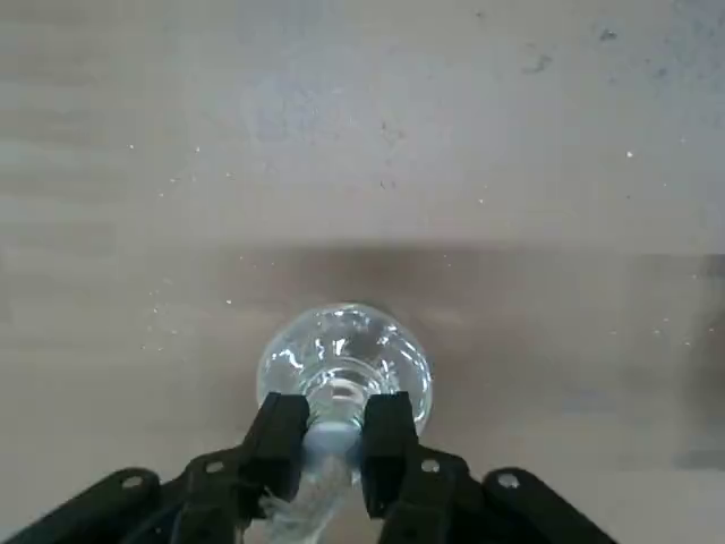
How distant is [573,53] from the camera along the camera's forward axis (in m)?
0.212

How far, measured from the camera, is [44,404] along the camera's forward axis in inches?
9.90

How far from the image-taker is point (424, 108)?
0.218 metres

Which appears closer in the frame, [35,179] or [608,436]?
[35,179]

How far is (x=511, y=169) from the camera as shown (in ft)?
0.730

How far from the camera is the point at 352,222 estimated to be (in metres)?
0.229

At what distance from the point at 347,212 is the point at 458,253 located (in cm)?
6.2

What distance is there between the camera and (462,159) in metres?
0.222

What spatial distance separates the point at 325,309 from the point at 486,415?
10.9 cm

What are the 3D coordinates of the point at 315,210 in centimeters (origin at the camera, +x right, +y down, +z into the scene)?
(-2.6, -3.5, 22.8)

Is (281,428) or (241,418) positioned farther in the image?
(241,418)

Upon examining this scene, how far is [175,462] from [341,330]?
5.18 inches

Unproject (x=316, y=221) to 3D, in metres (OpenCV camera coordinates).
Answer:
(-0.026, -0.029, 0.229)

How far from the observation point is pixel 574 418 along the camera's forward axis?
24.7 centimetres

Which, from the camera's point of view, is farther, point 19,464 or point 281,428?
point 19,464

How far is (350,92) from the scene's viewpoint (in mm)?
217

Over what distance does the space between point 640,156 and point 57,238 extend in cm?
30.8

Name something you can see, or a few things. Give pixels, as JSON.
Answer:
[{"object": "small clear glass burner", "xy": [342, 360]}]
